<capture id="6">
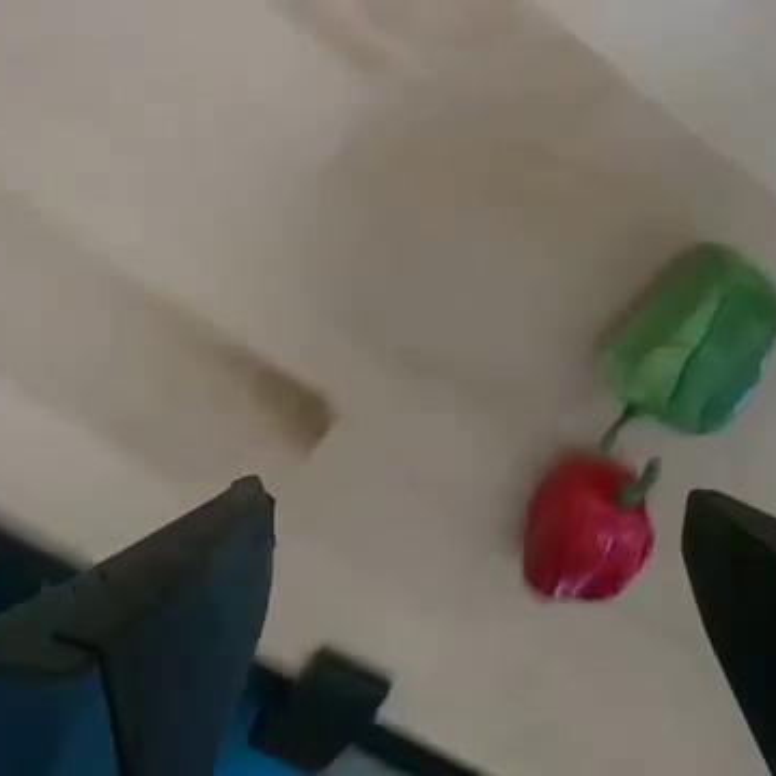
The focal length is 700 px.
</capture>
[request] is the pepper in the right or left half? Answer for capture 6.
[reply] right
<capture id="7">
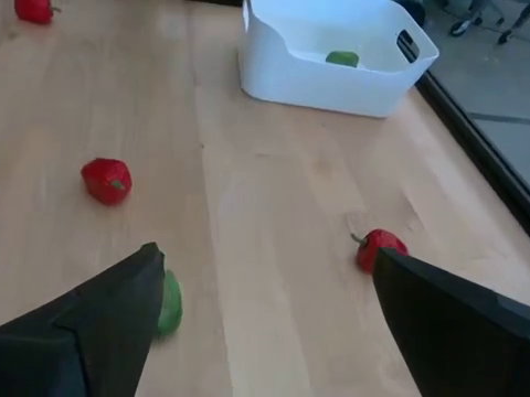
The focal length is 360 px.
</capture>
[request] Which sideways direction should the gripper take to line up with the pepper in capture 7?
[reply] left
